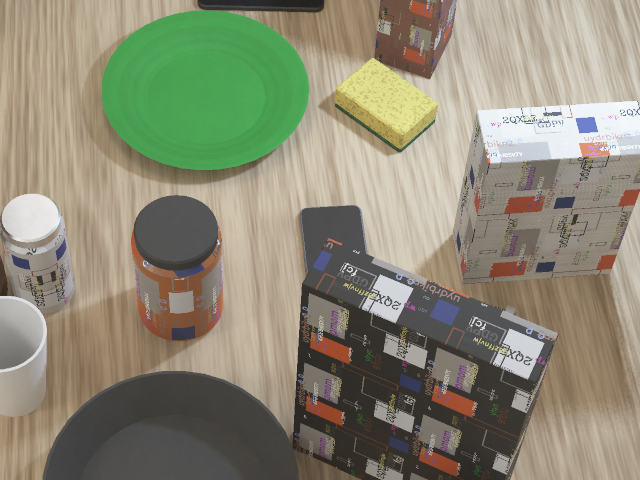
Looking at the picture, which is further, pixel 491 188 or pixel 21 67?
pixel 21 67

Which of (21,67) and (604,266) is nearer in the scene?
(604,266)

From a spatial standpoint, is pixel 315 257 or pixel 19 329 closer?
pixel 19 329

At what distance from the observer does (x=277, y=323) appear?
1587 mm

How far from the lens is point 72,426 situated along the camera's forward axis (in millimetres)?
1466

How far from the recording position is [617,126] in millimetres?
1481

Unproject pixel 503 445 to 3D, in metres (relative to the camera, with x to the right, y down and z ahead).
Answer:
(0.158, 0.176, 1.315)

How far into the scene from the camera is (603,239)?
1581 millimetres

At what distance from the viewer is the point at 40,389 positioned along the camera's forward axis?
149.7 centimetres

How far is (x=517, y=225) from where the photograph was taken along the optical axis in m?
1.542

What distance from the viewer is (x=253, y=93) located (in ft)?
5.757

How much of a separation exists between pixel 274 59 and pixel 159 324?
0.388 meters

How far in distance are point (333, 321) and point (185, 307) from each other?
0.886ft

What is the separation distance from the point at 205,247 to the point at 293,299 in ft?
0.568

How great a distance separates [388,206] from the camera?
5.504ft

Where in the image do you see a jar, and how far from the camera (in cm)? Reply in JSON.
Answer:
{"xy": [178, 267], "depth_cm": 145.7}

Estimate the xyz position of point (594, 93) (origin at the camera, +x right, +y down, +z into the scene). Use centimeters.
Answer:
(31.9, -17.0, 178.1)

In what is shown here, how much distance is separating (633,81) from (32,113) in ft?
2.284
